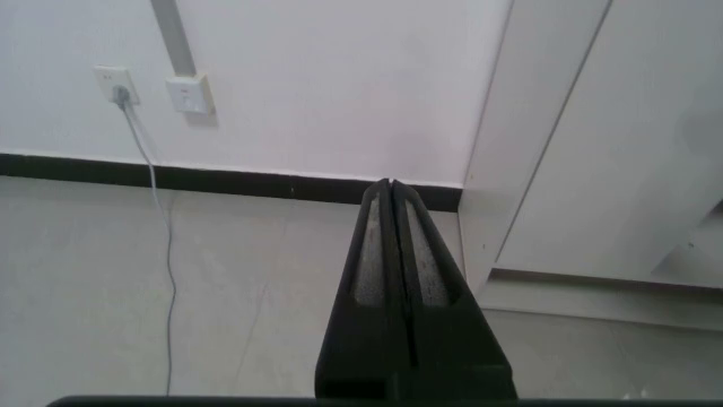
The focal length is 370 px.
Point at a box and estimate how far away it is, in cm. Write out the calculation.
Position in the image: (190, 93)
Edges: (171, 101), (210, 91)
Size in pixels = √((210 − 171)² + (101 − 91)²) = 40 px
Physical size ≈ 7.1 cm
Depth = focal length × physical size / size in pixels = 370 × 7.1 / 40 = 65.7 cm
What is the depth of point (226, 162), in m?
0.754
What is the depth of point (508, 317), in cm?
64.9
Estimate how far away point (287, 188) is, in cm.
78.2
